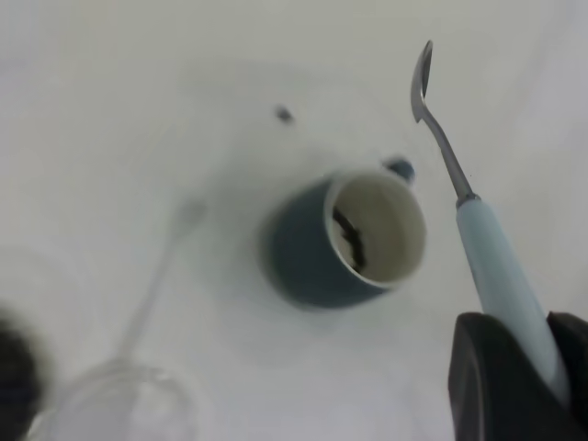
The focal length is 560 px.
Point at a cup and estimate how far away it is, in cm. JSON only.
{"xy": [345, 243], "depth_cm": 44.0}
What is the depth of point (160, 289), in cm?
39.4
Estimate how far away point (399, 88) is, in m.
0.544
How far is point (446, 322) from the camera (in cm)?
49.9
